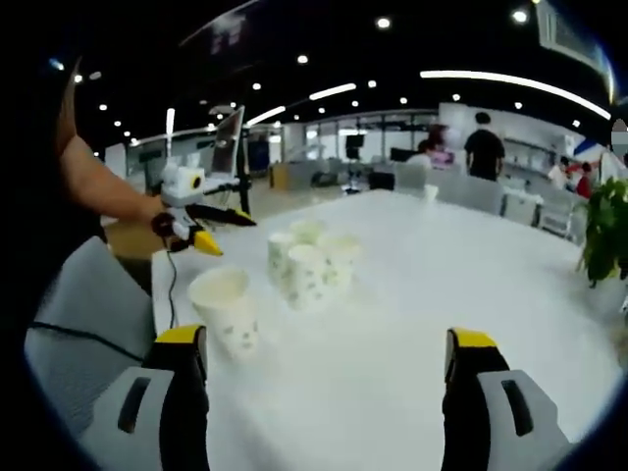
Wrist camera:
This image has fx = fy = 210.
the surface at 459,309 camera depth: 26.4 centimetres
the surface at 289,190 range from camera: 508.6 centimetres
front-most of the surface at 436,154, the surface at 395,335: the surface at 395,335
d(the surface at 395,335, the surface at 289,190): 511.3 centimetres
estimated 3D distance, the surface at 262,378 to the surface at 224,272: 12.9 centimetres
